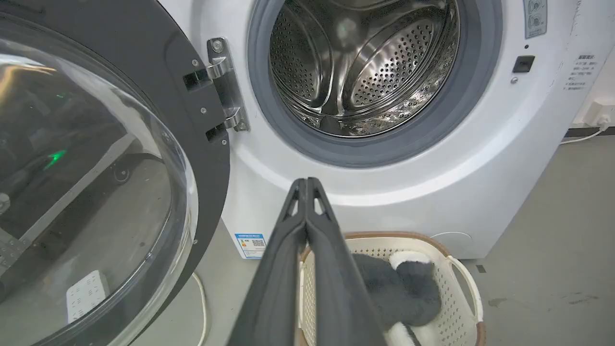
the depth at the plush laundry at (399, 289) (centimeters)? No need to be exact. 44 centimeters
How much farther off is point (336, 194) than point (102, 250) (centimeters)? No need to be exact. 20 centimeters
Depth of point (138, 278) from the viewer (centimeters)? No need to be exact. 29 centimeters
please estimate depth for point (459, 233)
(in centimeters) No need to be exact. 49 centimeters
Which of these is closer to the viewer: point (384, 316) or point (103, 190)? Point (103, 190)
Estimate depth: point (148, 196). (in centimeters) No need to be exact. 29 centimeters
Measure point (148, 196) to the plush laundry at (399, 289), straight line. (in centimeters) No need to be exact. 45 centimeters
